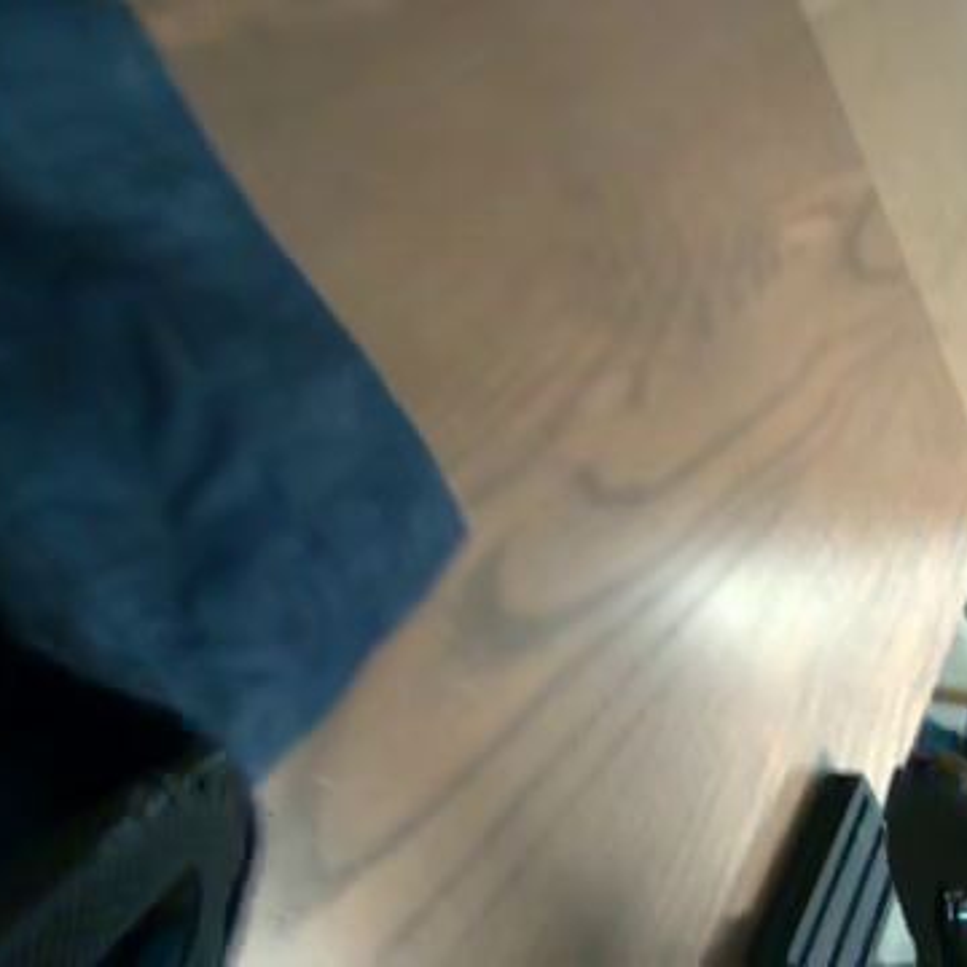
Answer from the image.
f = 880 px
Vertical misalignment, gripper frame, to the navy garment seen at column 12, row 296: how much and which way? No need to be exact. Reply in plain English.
Around 2 centimeters up, I think.

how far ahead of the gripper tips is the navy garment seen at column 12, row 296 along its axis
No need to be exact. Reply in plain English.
Approximately 13 centimeters.

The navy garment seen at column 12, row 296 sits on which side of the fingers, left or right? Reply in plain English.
Confirmed: left.

